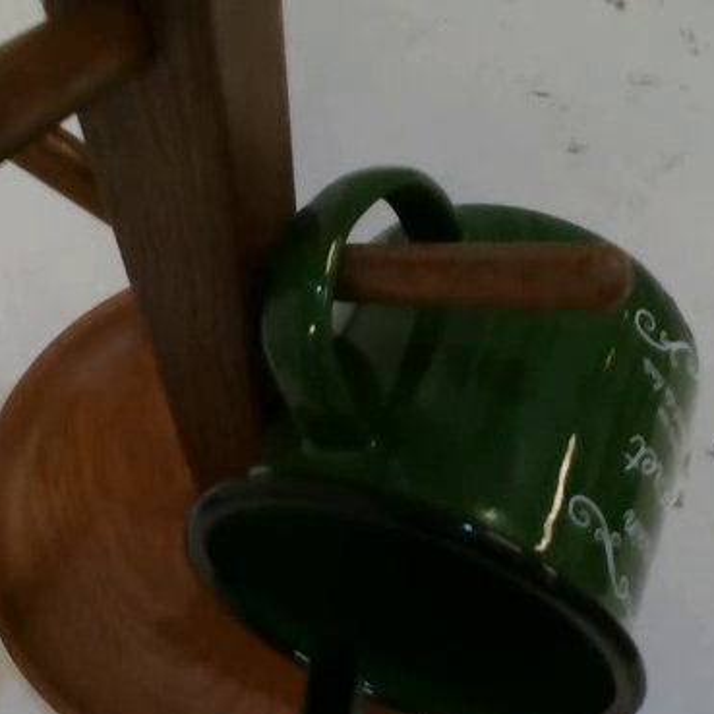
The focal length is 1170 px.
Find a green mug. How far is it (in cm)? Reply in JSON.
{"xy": [446, 517], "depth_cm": 18.7}
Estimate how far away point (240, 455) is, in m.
0.255
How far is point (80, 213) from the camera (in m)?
0.371
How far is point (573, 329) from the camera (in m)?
0.208
